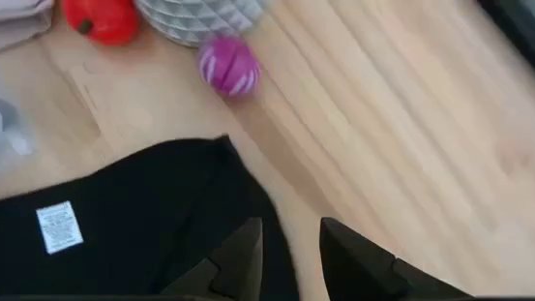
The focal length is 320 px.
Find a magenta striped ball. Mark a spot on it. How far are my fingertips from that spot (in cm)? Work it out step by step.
Where the fingertips would meet: pixel (295, 232), depth ≈ 10.9 cm
Magenta striped ball: pixel (227, 62), depth ≈ 25.9 cm
Ahead = object depth − fingertip depth = 25.9 − 10.9 = 15.0 cm
Right of the fingertips ≈ -4.1 cm
Down from the fingertips ≈ -11.3 cm
Total distance = √(ahead² + right² + down²) = √(15.0² + (-4.1)² + (-11.3)²) = 19.2 cm
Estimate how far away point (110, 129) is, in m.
0.289
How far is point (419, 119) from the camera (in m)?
0.307
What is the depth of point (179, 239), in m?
0.267
